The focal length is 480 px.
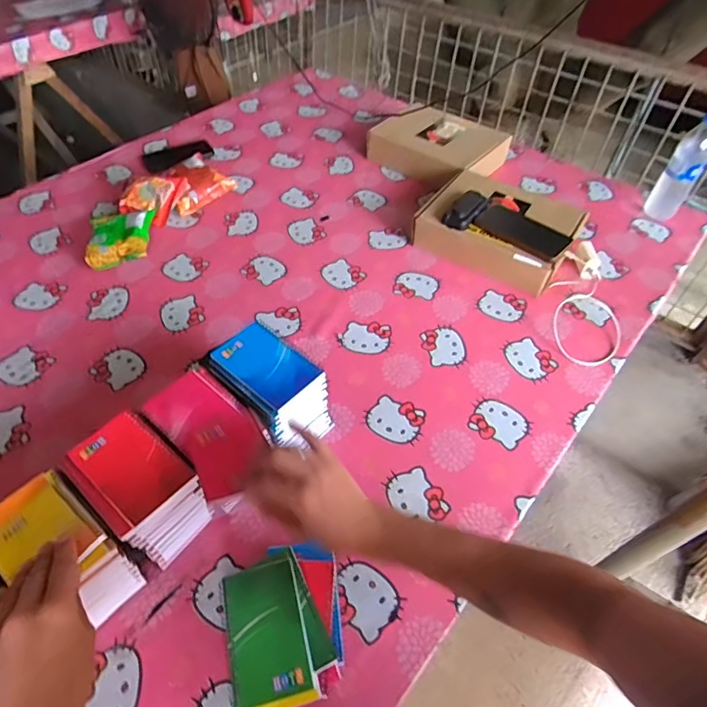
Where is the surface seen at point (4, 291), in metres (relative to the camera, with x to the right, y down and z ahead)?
(-0.663, -0.117, 0.895)

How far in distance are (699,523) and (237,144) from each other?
4.602ft

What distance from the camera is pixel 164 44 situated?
1.880 m

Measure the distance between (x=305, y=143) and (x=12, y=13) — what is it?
181.2 cm

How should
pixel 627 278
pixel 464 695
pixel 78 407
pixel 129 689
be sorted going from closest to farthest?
1. pixel 129 689
2. pixel 78 407
3. pixel 627 278
4. pixel 464 695

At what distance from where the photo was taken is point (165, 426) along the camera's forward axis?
0.568m

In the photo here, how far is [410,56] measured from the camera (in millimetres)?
1411

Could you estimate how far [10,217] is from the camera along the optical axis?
104.8 centimetres

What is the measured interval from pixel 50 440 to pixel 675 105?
1397mm

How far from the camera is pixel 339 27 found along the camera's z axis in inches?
60.31

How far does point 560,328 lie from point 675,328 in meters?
0.827

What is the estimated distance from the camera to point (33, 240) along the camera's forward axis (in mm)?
989

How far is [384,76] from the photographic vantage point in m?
1.520

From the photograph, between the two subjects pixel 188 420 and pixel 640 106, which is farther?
pixel 640 106

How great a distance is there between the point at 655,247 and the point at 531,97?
52.5cm

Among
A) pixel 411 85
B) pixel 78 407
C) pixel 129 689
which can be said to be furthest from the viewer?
pixel 411 85

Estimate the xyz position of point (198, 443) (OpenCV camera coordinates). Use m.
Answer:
(-0.178, 0.103, 0.542)

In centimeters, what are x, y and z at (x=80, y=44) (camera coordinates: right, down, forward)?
(-111.2, -125.8, 195.3)

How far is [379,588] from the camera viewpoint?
576mm

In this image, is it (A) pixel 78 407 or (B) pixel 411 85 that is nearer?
(A) pixel 78 407

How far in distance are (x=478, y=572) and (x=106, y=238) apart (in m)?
0.872

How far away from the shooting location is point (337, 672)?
0.514 meters
